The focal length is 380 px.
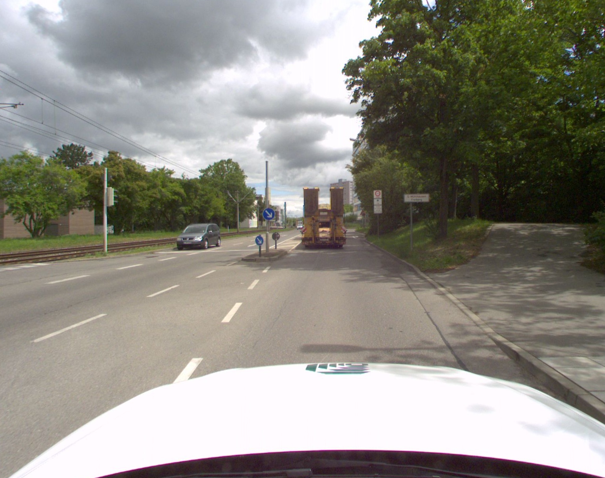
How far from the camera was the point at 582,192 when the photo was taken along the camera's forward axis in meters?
20.4

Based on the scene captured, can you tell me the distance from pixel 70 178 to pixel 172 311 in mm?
31283

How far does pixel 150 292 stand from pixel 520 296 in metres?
7.78

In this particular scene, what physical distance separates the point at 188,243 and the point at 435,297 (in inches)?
748

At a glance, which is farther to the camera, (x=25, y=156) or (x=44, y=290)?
(x=25, y=156)

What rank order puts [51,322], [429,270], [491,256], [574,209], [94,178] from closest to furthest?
[51,322]
[429,270]
[491,256]
[574,209]
[94,178]

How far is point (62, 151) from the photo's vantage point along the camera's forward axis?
253 feet

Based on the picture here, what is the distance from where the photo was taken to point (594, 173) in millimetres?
17943

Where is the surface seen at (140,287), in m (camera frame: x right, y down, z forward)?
(-3.84, 1.14, 9.61)

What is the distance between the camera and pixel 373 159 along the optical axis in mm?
34047

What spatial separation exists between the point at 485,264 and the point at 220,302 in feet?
25.8

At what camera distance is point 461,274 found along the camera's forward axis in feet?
33.0

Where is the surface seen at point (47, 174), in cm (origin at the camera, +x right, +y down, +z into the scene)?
(-1953, -499, 3096)

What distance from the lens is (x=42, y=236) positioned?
34.8 meters

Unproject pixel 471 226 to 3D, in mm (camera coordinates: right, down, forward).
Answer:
(7966, -594, 17364)

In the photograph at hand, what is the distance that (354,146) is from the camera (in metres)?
15.2

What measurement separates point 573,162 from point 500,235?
456 inches

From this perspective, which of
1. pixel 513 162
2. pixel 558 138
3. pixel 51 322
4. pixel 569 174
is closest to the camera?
pixel 51 322

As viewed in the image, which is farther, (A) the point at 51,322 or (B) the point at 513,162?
(B) the point at 513,162

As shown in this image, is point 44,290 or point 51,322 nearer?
point 51,322

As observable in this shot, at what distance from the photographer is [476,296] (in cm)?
727

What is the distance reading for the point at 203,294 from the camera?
27.8 ft

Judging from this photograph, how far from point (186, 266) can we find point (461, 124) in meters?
10.8
